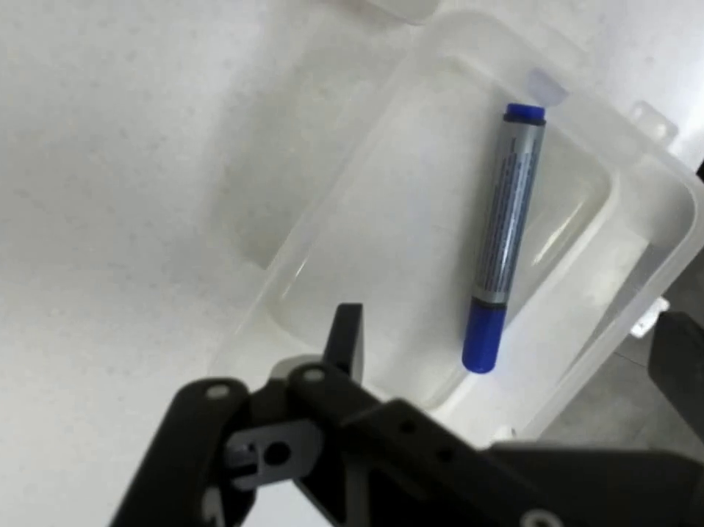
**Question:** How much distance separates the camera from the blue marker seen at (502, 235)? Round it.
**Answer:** 25 cm

